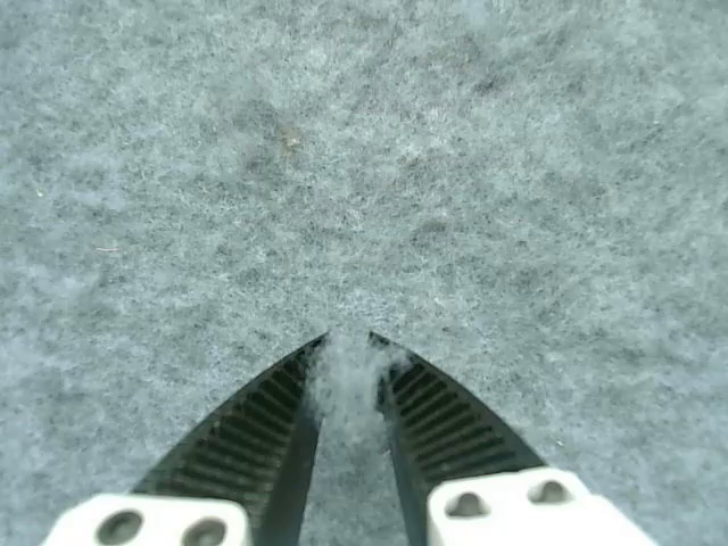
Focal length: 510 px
- Is the spot at pixel (499, 479) or is the spot at pixel (106, 485) the farther one from the camera?
= spot at pixel (106, 485)
- Estimate how far from the lens the spot at pixel (561, 208) is. Give it in centimetres. Number only.
= 13.6
- Say the depth of the spot at pixel (396, 193). Give it in centimetres. Number only.
= 13.8
- What is the distance between the camera and the spot at pixel (490, 24)? Give it in centimetres. Number only.
= 14.2
- Tell me how far it is between the spot at pixel (396, 193) and the spot at pixel (561, 208). Give it in centimetres. Number only.
= 4.4
- Depth to the spot at pixel (425, 259), please. Give it in centimetres. Number only.
= 13.6
